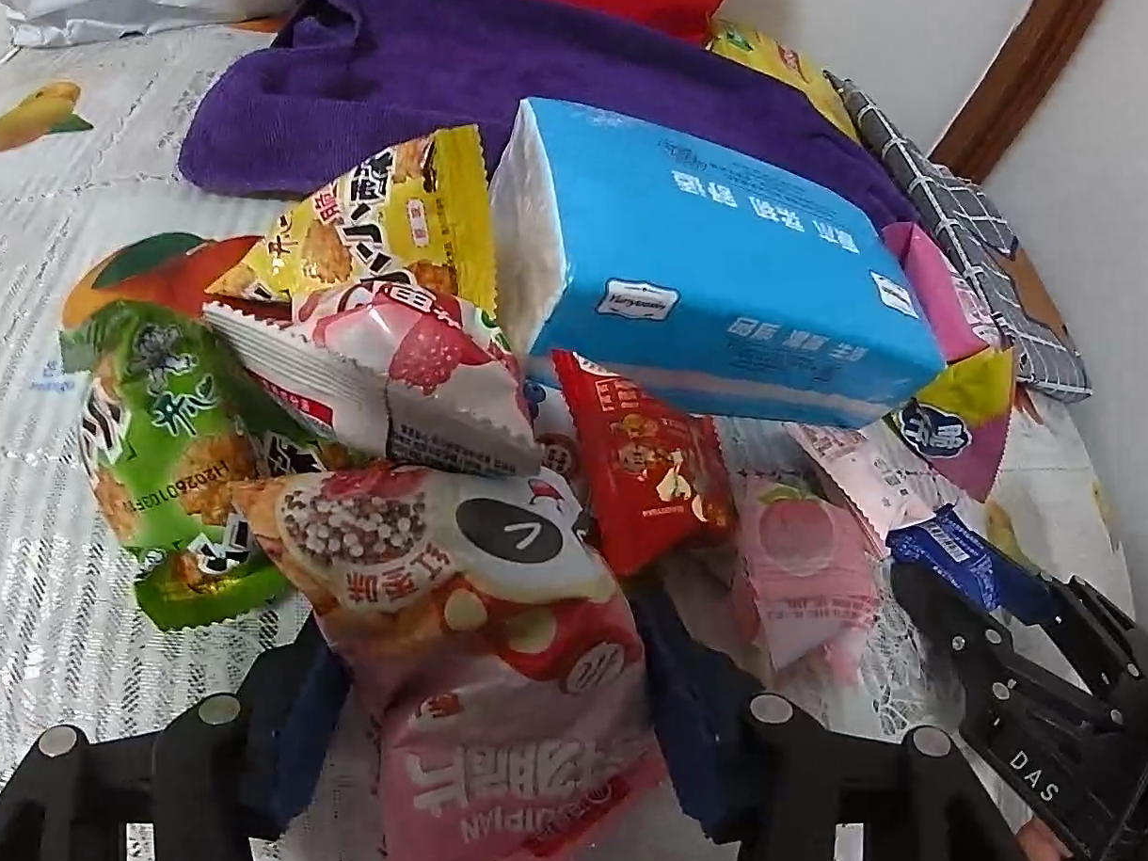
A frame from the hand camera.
[request] one word, left or right: which side of the purple towel located at 380,56 is the blue tissue pack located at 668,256 on in the picture?
[reply] Right.
[request] Is the pink snack packet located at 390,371 too wide to fit between gripper fingers that open to 20 mm? Answer yes or no.
[reply] Yes.
[request] The blue tissue pack is the destination. Which way should the pink snack packet be pushed: left or right?
[reply] Right.
[request] compared to the pink snack packet, is the purple towel located at 380,56 closer to or farther from the camera?
[reply] Farther.
[request] compared to the purple towel located at 380,56, is the blue tissue pack farther from or closer to the camera?
[reply] Closer.
[request] If the robot picked up the pink snack packet and carried it over to the purple towel located at 380,56, would it move up or down in the image?
[reply] Up.
[request] quick one: in the image, would the blue tissue pack go down or up to get to the purple towel located at 380,56?
[reply] Up.
